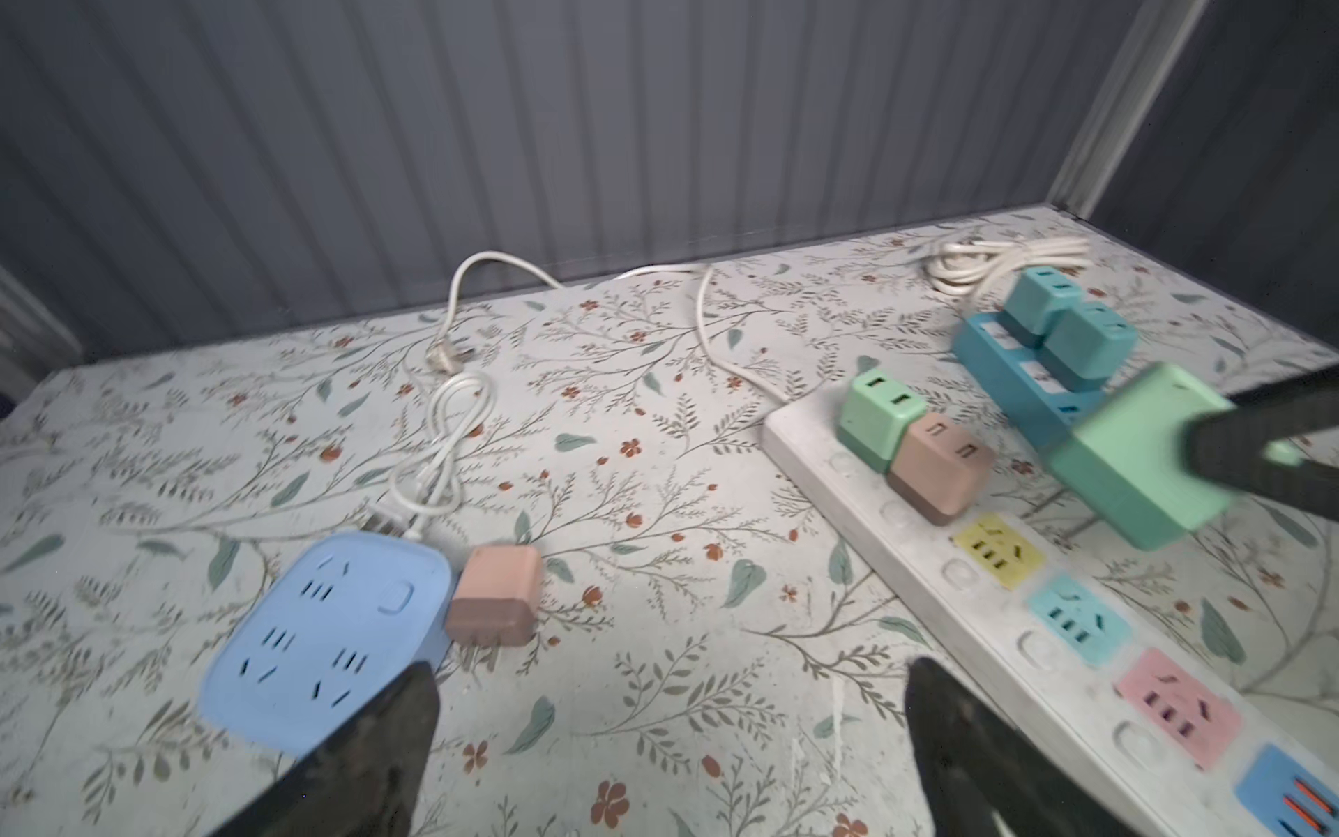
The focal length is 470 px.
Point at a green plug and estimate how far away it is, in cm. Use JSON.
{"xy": [881, 408], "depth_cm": 26.7}
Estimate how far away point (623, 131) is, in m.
0.474
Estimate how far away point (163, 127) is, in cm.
38.6
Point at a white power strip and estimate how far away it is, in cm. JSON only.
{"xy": [1123, 759], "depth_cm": 19.2}
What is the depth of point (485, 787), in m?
0.217
